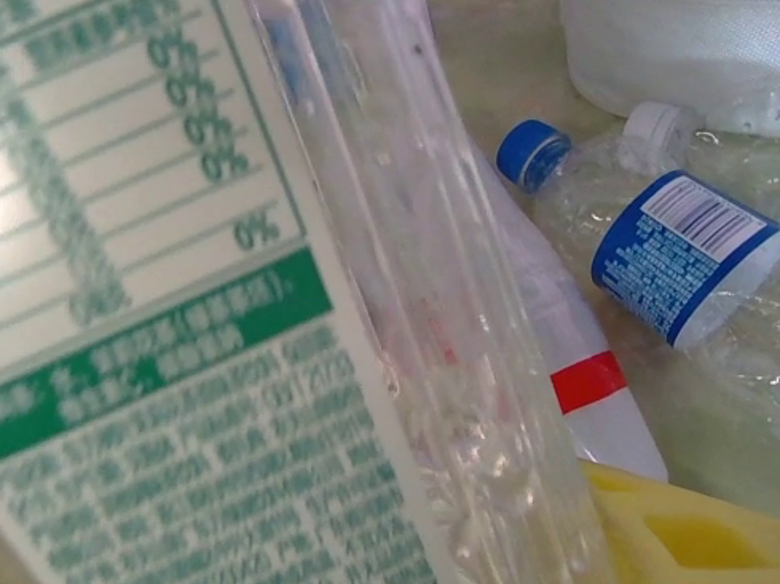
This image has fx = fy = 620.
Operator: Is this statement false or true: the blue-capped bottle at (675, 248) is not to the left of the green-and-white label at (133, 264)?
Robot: True
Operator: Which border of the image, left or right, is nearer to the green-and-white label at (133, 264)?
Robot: Left
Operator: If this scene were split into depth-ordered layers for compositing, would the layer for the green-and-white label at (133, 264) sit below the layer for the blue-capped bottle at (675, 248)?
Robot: No
